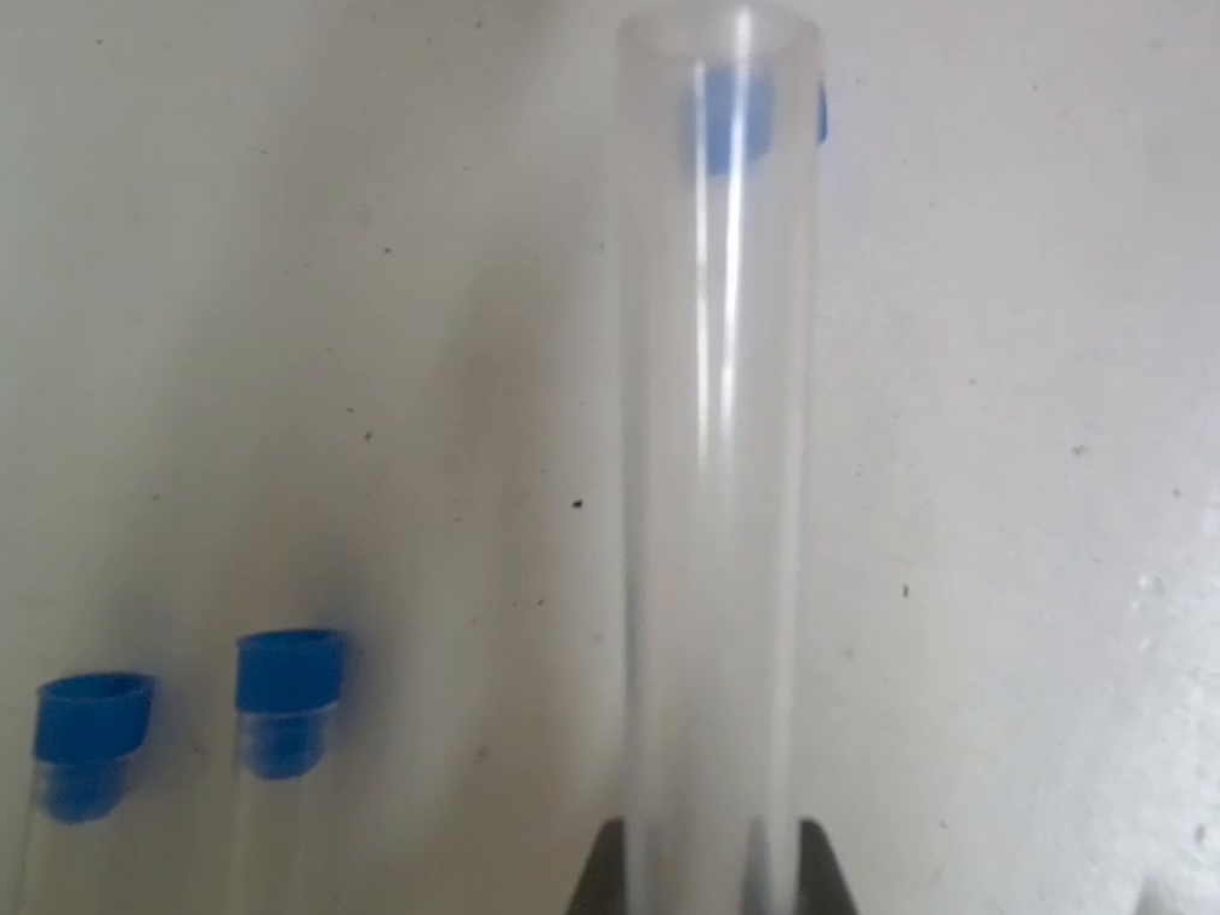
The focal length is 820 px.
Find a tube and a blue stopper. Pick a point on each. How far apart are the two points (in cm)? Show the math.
Tube: at (291, 665), depth: about 13.0 cm
Blue stopper: at (89, 705), depth: about 13.7 cm
Gap in the image plane: about 3.8 cm
Depth gap = 13.7 - 13.0 = 0.7 cm
Straight-line distance = sqrt(gap in the image plane^2 + depth gap^2) = sqrt(3.8^2 + 0.7^2) = 3.9 cm
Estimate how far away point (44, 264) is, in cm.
15.7
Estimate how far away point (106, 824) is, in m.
0.14
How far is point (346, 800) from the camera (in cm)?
13.7
